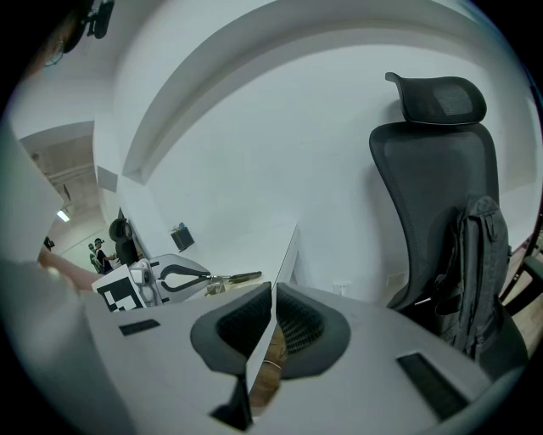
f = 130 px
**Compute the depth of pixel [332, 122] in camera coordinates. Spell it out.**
Three hundred sixty-four millimetres

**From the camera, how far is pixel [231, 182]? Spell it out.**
Five hundred seventy-three millimetres

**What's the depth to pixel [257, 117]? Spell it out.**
Four hundred thirty-three millimetres

